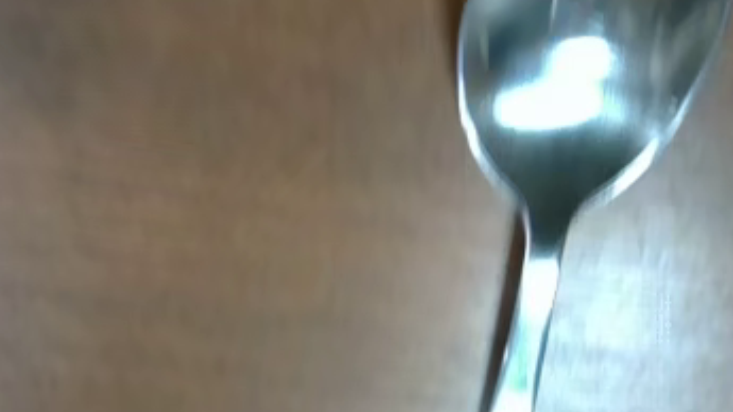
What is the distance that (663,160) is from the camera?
0.128 metres

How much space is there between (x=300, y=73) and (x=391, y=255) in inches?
1.65

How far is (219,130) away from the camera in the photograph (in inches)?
5.40

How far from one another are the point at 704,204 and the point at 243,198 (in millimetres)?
93

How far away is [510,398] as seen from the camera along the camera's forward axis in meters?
0.159

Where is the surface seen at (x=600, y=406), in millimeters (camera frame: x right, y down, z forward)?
(57, 49, 159)

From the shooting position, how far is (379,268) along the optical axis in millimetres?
148

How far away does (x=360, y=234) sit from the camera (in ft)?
0.473

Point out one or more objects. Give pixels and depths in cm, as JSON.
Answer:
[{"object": "metal spoon", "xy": [578, 69], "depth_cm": 11.3}, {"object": "brown wooden table", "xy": [109, 185], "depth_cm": 14.6}]

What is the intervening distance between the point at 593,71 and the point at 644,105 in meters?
0.011

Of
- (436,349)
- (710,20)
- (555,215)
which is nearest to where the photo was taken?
(710,20)

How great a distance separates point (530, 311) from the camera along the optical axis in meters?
0.148

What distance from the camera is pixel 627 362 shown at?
151 mm

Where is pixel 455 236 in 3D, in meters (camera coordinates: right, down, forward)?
(0.019, 0.006, 0.142)

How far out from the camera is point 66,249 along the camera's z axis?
0.155m

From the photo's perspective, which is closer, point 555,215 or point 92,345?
point 555,215

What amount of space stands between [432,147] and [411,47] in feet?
0.064

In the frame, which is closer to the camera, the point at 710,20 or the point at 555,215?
the point at 710,20
